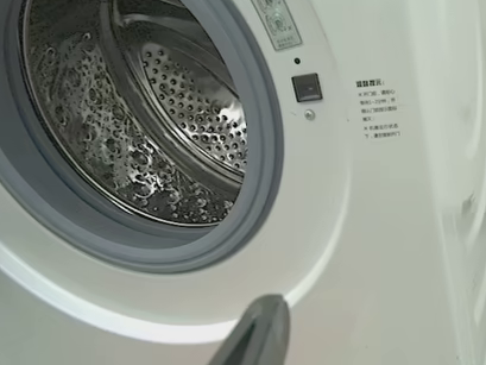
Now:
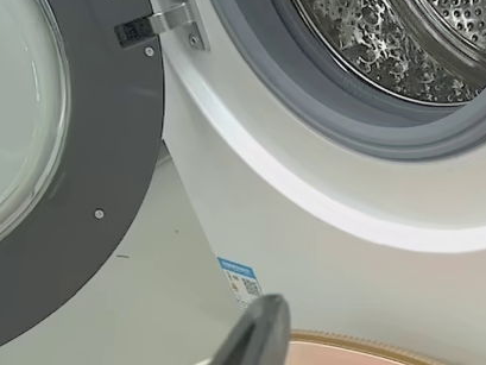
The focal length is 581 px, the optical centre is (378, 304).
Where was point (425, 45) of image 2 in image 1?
[196, 176]
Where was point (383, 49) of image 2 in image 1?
[157, 183]
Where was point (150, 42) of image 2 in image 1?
out of view
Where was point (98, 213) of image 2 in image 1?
out of view
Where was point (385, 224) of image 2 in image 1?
[174, 327]
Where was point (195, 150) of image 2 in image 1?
out of view
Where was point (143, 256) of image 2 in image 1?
out of view
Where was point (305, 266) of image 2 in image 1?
out of view
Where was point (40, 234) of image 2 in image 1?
out of view
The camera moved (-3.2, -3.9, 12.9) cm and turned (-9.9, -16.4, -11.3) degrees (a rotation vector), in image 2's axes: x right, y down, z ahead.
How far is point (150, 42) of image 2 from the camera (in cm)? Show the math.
Match in image 1: out of view, so can't triangulate
Estimated depth ~ 51.7 cm
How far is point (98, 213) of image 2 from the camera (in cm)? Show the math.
Match in image 1: out of view, so can't triangulate
Estimated depth ~ 52.5 cm
